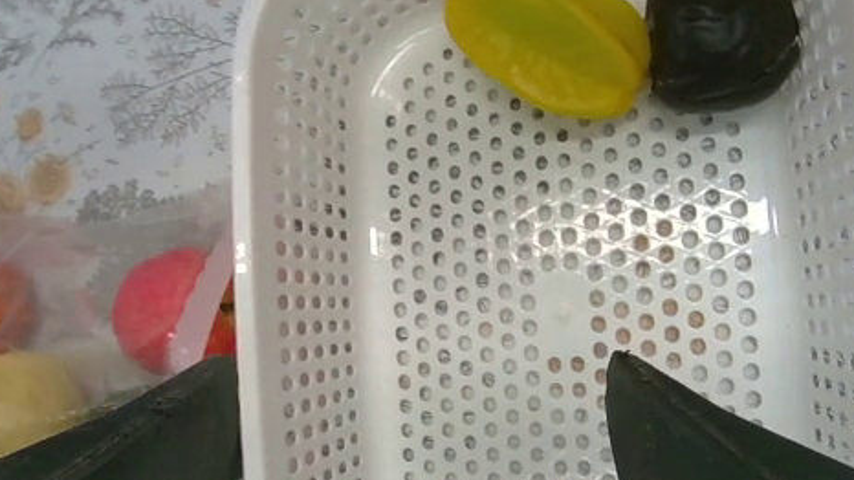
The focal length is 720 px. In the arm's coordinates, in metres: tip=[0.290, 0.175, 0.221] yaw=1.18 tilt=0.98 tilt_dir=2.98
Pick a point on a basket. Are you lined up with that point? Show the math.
Basket: pixel (453, 250)
Going straight down, the gripper lands at: (561, 350)
Error right in the picture ≈ -0.052 m
Error up in the picture ≈ 0.049 m
Picture right, in the arm's axes = (cos(yaw), sin(yaw)) = (cos(1.18), sin(1.18)) = (0.381, 0.925)
Picture up, in the arm's axes = (-sin(yaw), cos(yaw)) = (-0.925, 0.381)
Move = error right · picture right + error up · picture up = -0.052 · (0.381, 0.925) + 0.049 · (-0.925, 0.381) = (-0.065, -0.029) m
Target = tip + move = (0.290, 0.175) + (-0.065, -0.029) = (0.225, 0.146) m
Length of the move = √((-0.065)² + (-0.029)²) = 0.071 m
Lined up (within 0.02 m)? 0.071 ≥ 0.02, so no
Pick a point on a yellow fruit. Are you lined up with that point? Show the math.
Yellow fruit: pixel (10, 400)
Going straight down, the gripper lands at: (561, 350)
Error right in the picture ≈ -0.269 m
Error up in the picture ≈ -0.027 m
Picture right, in the arm's axes = (cos(yaw), sin(yaw)) = (cos(1.18), sin(1.18)) = (0.381, 0.925)
Picture up, in the arm's axes = (-sin(yaw), cos(yaw)) = (-0.925, 0.381)
Move = error right · picture right + error up · picture up = -0.269 · (0.381, 0.925) + (-0.027) · (-0.925, 0.381) = (-0.078, -0.259) m
Target = tip + move = (0.290, 0.175) + (-0.078, -0.259) = (0.212, -0.084) m
Length of the move = √((-0.078)² + (-0.259)²) = 0.270 m
Lined up (within 0.02 m)? 0.270 ≥ 0.02, so no
